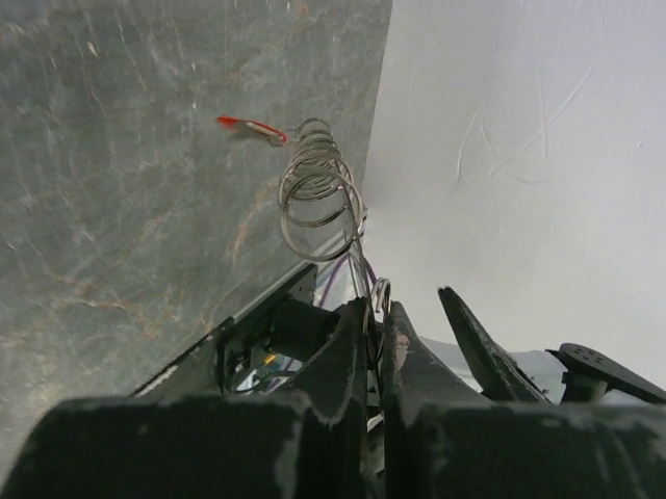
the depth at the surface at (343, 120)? About 55 centimetres from the camera.
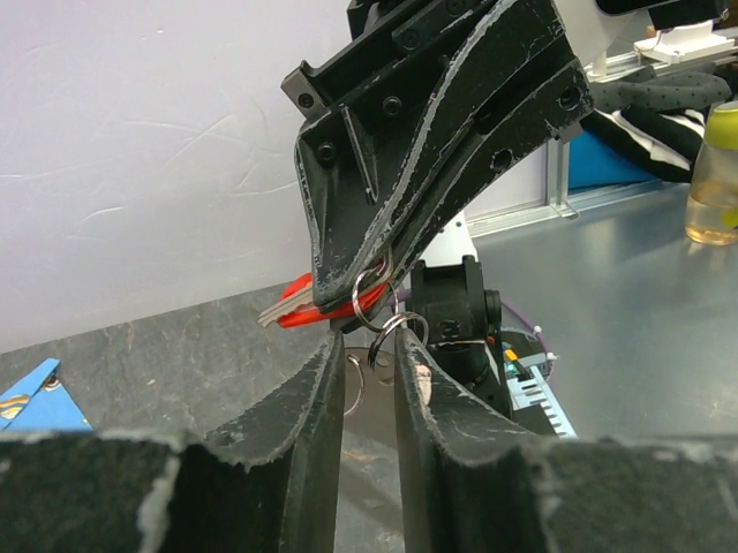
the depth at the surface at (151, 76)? About 62 centimetres from the camera.
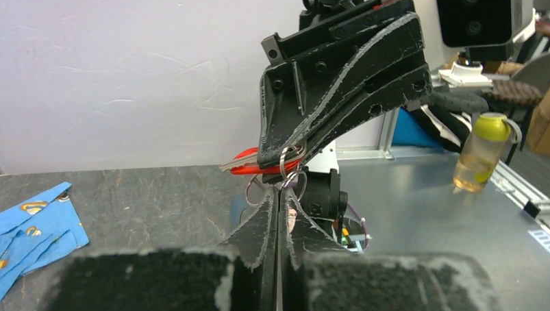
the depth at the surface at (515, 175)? About 71 centimetres from the camera.
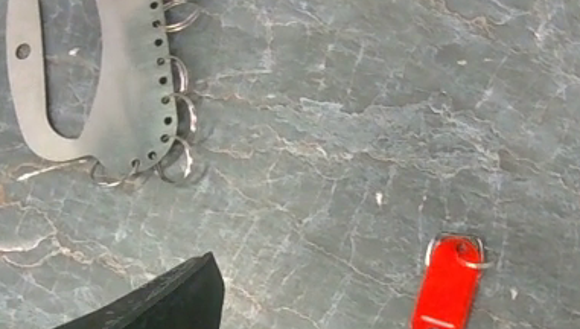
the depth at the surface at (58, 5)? About 36 centimetres from the camera.
